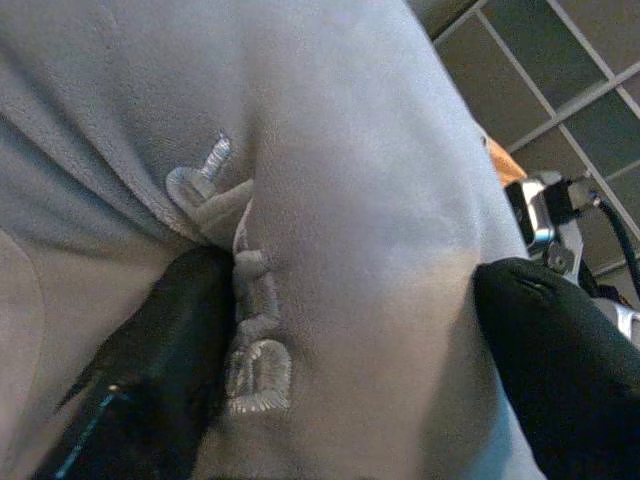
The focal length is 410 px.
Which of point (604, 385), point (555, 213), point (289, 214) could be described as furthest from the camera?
point (555, 213)

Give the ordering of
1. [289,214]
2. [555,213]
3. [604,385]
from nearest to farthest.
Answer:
[604,385] < [289,214] < [555,213]

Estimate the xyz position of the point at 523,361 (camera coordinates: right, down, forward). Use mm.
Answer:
(39, 24, 78)

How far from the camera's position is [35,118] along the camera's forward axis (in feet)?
0.25

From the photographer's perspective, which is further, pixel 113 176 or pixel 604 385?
pixel 113 176

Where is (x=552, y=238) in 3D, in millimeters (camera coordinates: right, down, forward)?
(126, 0, 222)

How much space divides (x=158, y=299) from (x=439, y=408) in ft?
0.20

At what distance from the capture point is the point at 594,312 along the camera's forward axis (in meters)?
0.07

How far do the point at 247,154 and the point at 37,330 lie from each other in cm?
5.9

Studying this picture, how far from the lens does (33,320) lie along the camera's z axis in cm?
8.7

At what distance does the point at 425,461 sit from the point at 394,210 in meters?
0.05

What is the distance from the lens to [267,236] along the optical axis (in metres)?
0.09

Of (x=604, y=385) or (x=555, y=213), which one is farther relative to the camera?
(x=555, y=213)

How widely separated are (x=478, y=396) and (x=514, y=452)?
0.059 feet

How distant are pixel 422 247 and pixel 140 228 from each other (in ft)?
0.21

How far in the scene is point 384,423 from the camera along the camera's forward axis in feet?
0.26

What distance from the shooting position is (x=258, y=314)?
8.3 centimetres

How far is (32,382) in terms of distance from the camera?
0.08m

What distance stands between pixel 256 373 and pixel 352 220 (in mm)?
36

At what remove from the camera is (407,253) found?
0.289ft

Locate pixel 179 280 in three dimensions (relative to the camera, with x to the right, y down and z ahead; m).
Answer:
(-0.029, 0.008, 0.080)

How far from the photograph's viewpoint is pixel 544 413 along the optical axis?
72mm
